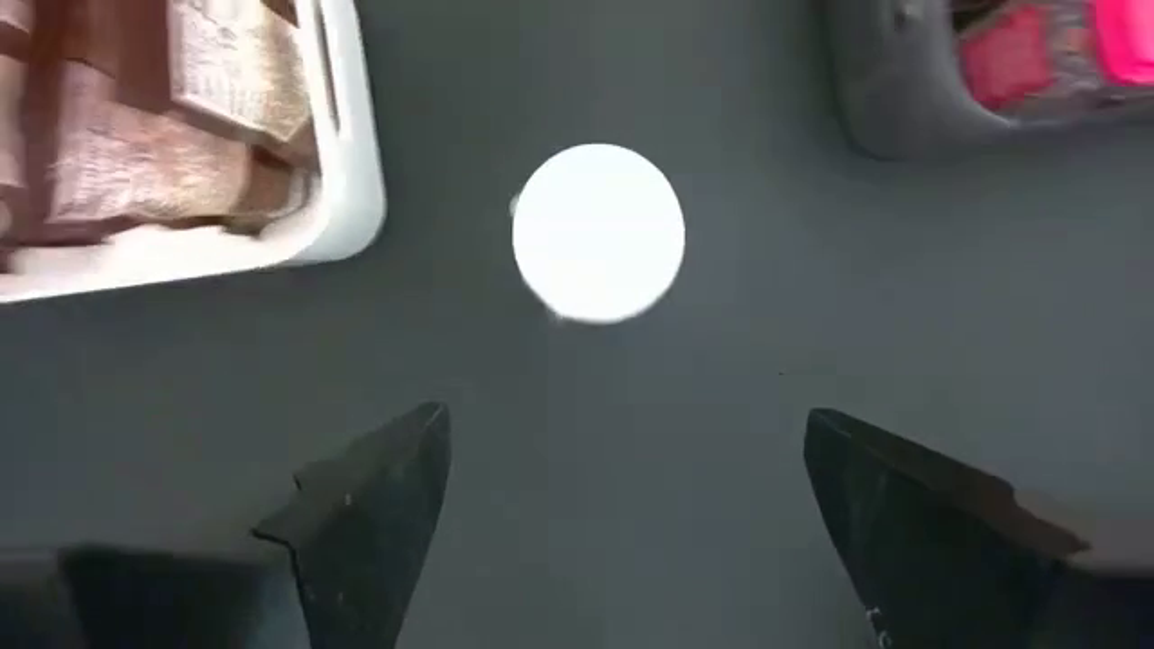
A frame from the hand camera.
**Question:** Grasp planning: width of the white round cap, in centimetres? Just the number.
**Answer:** 4.3

